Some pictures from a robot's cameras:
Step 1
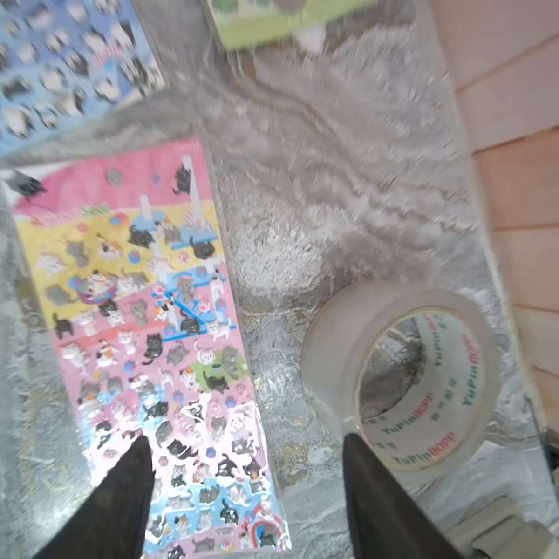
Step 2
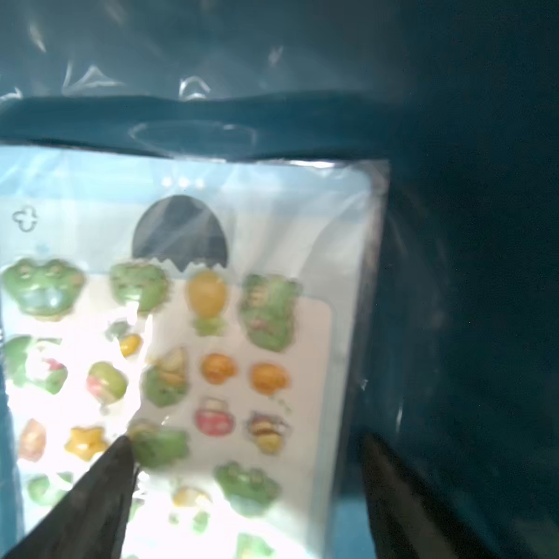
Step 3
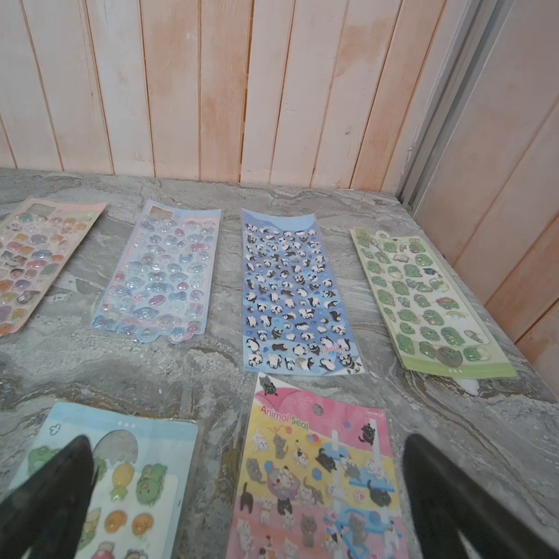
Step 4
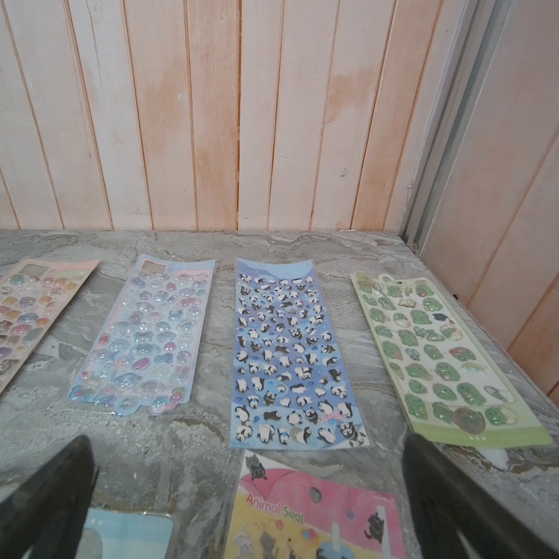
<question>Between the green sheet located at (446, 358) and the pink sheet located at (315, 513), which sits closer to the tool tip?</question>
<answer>the pink sheet</answer>
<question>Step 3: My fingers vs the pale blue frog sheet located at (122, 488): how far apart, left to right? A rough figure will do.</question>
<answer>76 millimeters to the left</answer>
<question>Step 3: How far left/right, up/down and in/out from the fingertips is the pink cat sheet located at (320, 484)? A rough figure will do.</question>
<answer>42 millimeters to the right, 104 millimeters down and 56 millimeters forward</answer>
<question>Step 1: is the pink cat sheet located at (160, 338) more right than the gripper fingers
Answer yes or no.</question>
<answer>no</answer>
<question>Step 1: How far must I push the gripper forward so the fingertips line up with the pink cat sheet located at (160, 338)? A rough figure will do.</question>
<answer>78 millimeters</answer>
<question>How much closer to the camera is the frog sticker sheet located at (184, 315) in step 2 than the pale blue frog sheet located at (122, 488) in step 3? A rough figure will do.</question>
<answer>92 millimeters</answer>
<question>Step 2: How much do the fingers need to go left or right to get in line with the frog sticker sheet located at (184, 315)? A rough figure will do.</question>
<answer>20 millimeters to the left</answer>
